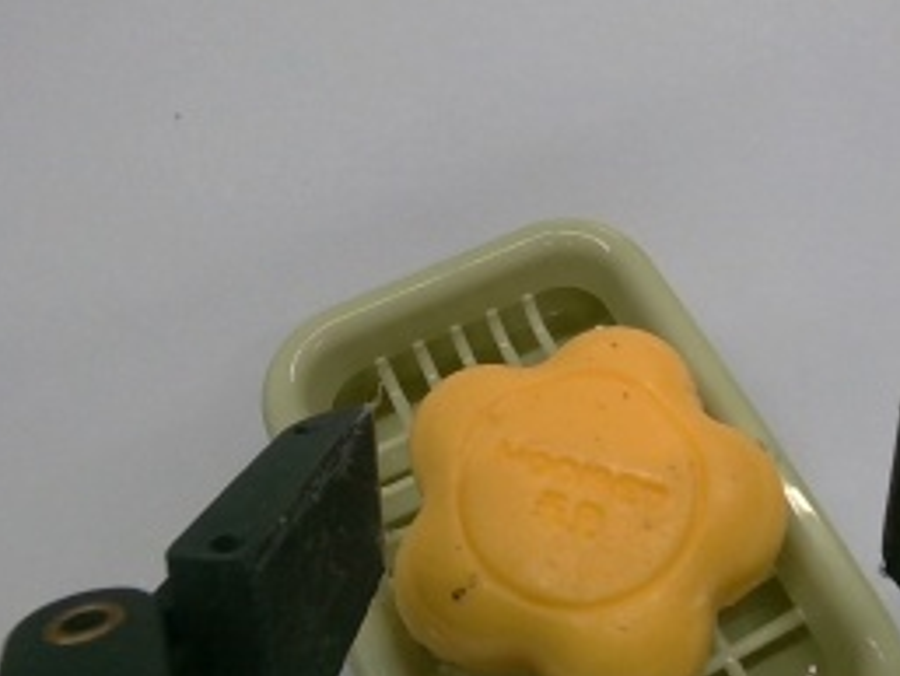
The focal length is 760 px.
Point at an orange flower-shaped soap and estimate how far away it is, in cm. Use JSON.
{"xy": [597, 530], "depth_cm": 11.6}
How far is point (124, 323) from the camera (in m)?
0.196
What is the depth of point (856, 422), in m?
0.180
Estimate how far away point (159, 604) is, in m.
0.067
